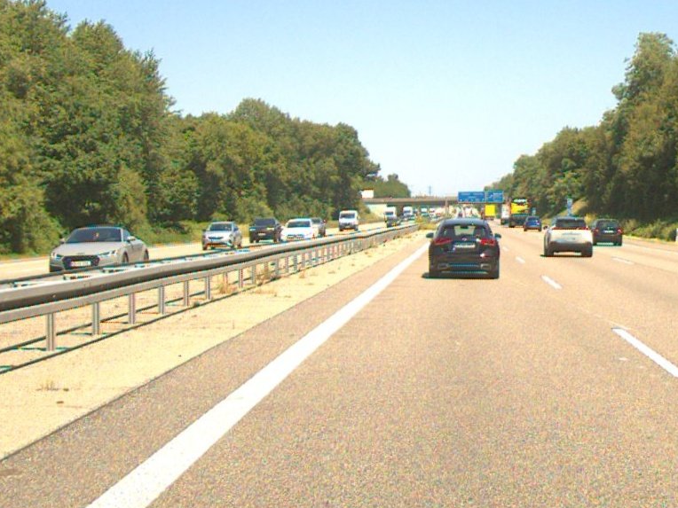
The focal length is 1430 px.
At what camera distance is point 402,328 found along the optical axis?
18.5m

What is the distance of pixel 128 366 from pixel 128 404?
2.58 metres

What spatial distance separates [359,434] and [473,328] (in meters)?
8.89

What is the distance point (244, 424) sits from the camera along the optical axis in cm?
1028

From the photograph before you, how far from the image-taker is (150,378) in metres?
13.1

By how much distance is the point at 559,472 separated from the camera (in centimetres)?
829

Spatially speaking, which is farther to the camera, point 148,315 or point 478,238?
point 478,238

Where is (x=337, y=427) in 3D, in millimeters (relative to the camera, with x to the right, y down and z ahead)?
(-5, 1163, 10146)

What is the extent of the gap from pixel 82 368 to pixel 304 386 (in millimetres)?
2470

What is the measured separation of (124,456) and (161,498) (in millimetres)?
1382

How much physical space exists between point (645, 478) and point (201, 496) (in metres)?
2.46

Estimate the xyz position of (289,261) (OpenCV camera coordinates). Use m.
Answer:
(-1.28, 0.20, 38.29)

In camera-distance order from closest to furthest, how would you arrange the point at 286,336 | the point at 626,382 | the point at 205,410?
the point at 205,410
the point at 626,382
the point at 286,336

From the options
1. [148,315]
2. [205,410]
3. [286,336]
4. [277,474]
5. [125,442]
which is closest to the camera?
[277,474]

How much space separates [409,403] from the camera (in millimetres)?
11317

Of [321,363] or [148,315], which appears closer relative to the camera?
[321,363]

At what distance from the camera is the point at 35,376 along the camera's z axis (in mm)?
13224

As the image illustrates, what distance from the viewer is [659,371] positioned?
13735mm

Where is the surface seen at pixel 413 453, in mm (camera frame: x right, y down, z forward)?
(472, 1187, 8979)

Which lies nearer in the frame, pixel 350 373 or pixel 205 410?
pixel 205 410

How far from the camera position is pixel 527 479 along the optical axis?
26.5 feet

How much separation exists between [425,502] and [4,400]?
502 centimetres

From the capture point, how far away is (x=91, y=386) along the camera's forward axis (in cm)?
1245
